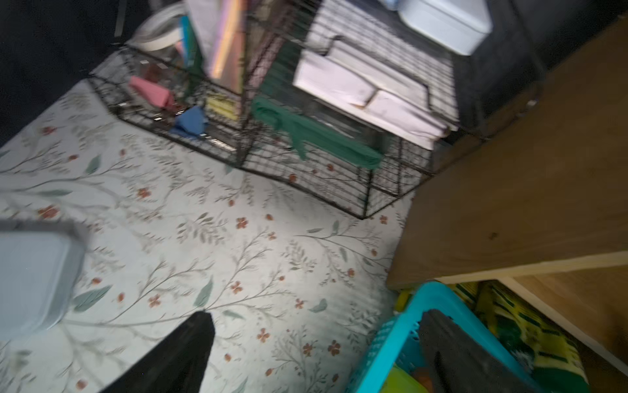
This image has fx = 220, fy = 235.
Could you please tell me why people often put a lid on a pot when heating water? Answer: A lid keeps heat in, so the water boils sooner.
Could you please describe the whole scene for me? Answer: The view looks down on a pale surface printed with leafy sprigs and small reddish flowers. A dark wire rack holding assorted items stands at the top, and a brown wooden piece and a bright blue basket are on the right. Two dark gripper fingers show at the bottom edge, and part of a whitish object is at the left.
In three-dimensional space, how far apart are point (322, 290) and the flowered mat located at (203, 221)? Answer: 7.3 inches
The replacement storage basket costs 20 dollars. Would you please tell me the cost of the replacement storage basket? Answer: 20 dollars.
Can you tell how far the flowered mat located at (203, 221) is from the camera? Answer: 11.7 inches
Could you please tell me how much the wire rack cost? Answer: Sorry, the photo can't show that.
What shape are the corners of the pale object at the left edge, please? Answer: The corners that can be seen are rounded.
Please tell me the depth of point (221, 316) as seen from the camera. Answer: 10.3 inches
